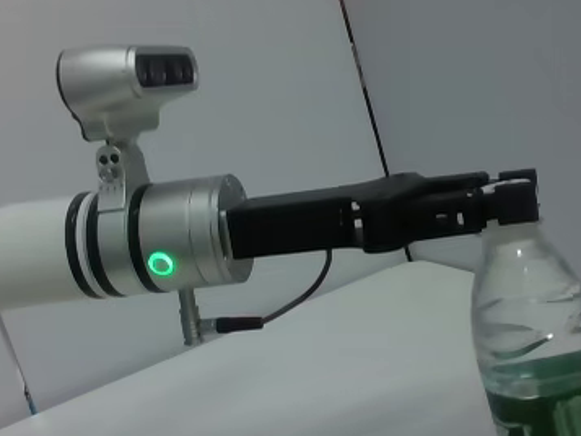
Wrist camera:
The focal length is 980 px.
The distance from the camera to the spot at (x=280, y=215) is 492 mm.
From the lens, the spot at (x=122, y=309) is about 911 mm away.
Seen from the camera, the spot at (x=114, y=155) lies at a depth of 521 mm.
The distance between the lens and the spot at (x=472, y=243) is 931 mm.
